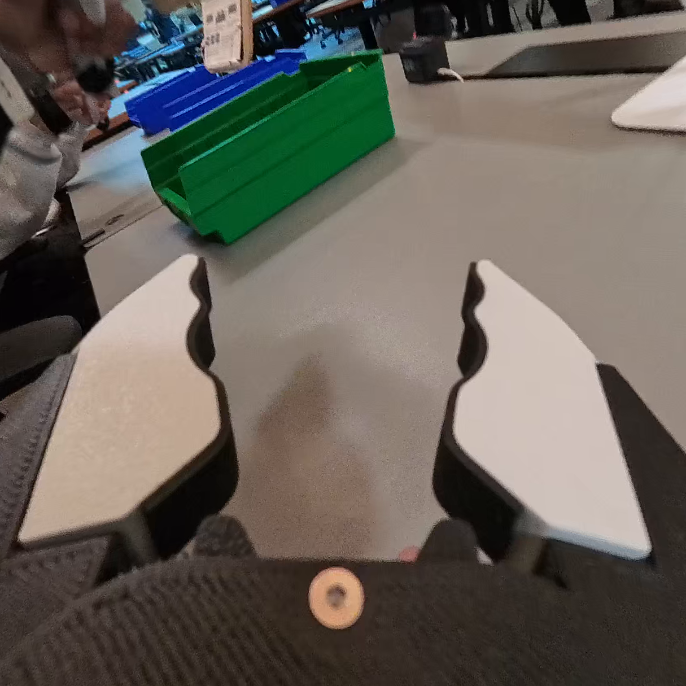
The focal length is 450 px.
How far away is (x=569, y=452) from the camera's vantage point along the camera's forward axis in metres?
0.075

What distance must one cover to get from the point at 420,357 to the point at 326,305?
0.105m

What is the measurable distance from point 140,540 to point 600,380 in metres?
0.082

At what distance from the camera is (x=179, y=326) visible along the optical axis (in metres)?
0.097

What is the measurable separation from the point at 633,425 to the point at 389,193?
41.6 cm

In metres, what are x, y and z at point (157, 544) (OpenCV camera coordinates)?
(-0.027, 0.028, 0.070)

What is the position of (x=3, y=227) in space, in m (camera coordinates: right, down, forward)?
(-0.672, -0.235, 0.871)

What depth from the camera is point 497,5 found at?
6.896 ft

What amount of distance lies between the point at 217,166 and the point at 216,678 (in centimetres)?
47.5

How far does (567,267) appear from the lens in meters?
0.293

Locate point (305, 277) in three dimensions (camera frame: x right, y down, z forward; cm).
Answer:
(-3.4, -6.2, 40.4)

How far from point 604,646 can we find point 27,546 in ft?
0.225

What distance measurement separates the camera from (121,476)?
0.070m

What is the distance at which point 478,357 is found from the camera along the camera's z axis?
0.319 feet

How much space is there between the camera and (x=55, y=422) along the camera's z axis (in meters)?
0.077

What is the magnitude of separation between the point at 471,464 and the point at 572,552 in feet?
0.053

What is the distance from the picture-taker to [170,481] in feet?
0.227

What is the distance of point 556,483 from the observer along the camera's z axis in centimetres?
7.1
